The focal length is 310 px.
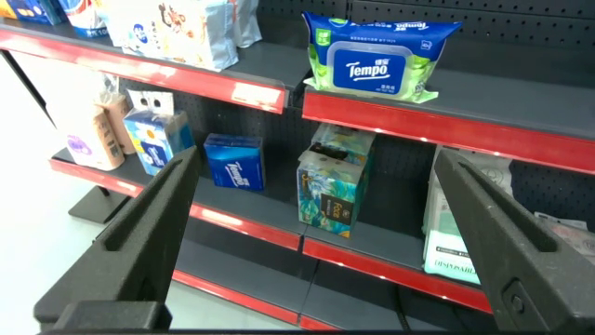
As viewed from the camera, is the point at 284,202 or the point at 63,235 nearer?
the point at 284,202

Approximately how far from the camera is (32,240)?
1.684 m

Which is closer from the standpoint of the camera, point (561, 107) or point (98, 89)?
point (561, 107)

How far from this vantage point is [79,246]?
5.527 feet

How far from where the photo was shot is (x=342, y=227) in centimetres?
71.1

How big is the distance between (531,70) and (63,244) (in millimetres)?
2151

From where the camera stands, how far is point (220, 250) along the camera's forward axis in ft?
3.793

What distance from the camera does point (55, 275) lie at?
1.552 meters

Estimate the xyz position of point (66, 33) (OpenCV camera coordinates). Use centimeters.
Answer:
(-50.1, -30.2, 65.7)

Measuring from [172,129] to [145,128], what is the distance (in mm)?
72

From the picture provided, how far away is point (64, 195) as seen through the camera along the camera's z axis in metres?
1.912

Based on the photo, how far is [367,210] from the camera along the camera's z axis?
793 millimetres

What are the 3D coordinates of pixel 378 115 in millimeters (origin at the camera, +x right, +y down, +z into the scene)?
(121, -82, 441)

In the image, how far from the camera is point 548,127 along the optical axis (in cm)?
37.6

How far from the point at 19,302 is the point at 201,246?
3.391ft

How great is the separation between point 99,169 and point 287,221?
687 mm

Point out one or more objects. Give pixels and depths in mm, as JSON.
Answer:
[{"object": "teal box", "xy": [334, 181], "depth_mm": 624}, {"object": "blue tissue pack", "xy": [232, 161], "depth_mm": 794}]

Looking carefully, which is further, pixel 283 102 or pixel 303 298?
pixel 303 298
